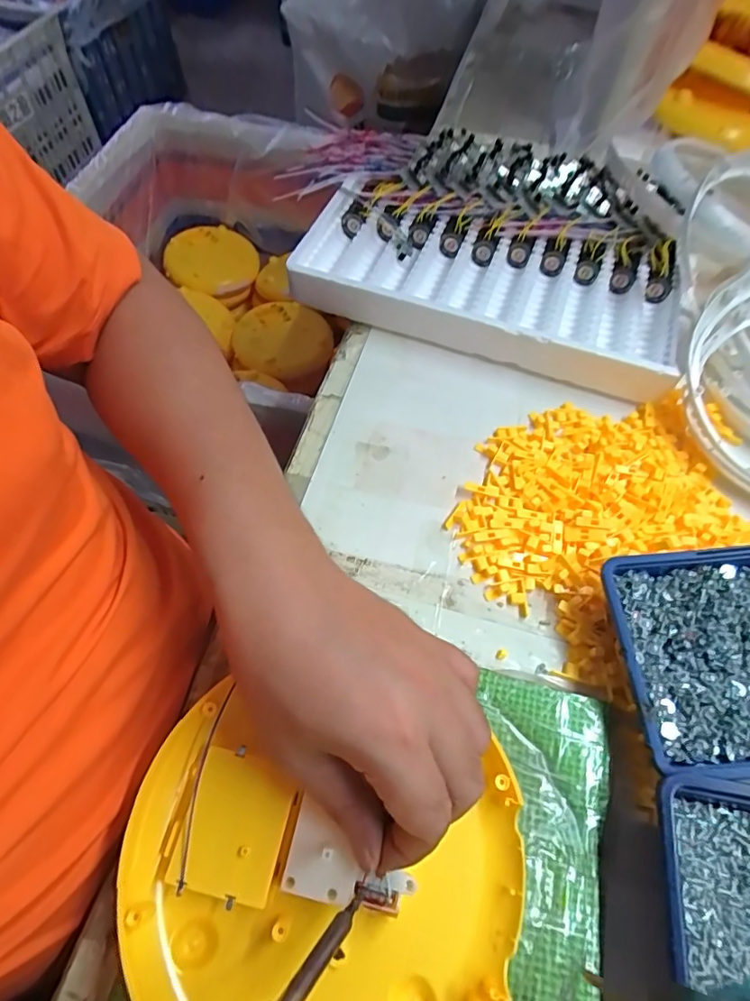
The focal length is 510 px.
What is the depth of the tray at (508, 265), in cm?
48.3
